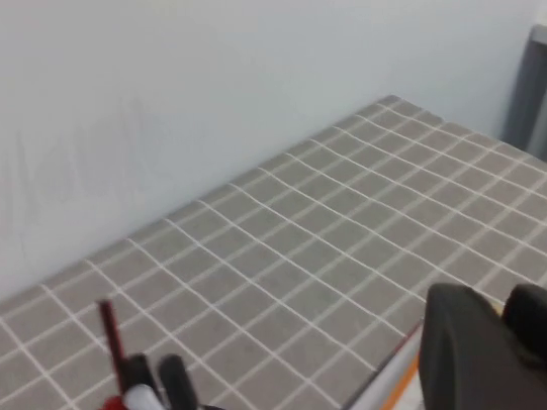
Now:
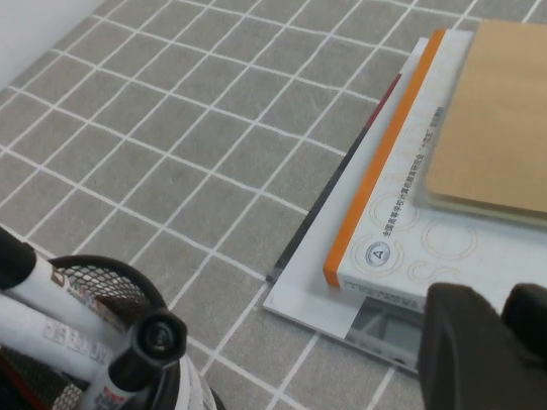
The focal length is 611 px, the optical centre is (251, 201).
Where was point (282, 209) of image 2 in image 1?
[322, 399]
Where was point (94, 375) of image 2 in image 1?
out of view
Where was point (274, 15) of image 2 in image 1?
[335, 241]
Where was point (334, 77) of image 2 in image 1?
[373, 305]
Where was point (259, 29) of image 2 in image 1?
[322, 249]
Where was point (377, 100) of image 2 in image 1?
[402, 334]
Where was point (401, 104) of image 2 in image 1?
hidden
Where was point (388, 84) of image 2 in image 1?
[412, 324]
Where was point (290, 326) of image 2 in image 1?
out of view
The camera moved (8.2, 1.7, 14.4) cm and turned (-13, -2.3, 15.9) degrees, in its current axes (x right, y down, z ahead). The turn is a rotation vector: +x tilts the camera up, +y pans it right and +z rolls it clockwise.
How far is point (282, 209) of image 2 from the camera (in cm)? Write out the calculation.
In image 1: (322, 399)
Lens distortion: small
With the camera's turn undone = (322, 399) rotated by (13, 2.3, -15.9) degrees = (374, 228)
Parallax in x = 374 - 282 = 92 px
Pixels from centre = 374 - 251 = 123 px
Depth = (focal length · move right - pixels from centre · move ahead) / parallax = (611 · 8.2 - 123 · 14.4) / 92 = (5010.2 - 1771.2) / 92 = 3239 / 92 = 35.2 cm
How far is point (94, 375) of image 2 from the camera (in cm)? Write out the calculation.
In image 1: out of view, so can't triangulate
Depth by eye ≈ 22.1 cm
